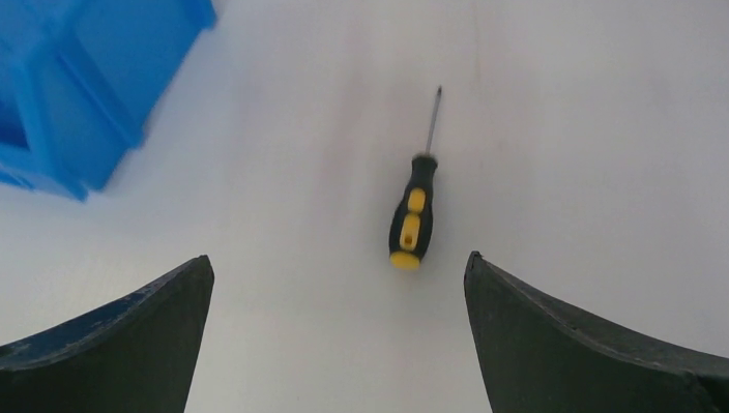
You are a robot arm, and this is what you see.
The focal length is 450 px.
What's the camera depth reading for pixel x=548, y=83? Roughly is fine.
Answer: Around 0.36m
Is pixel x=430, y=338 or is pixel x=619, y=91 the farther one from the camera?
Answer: Pixel x=619, y=91
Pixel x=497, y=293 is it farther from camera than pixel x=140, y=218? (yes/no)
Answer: No
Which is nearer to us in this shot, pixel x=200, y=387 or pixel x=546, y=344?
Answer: Pixel x=546, y=344
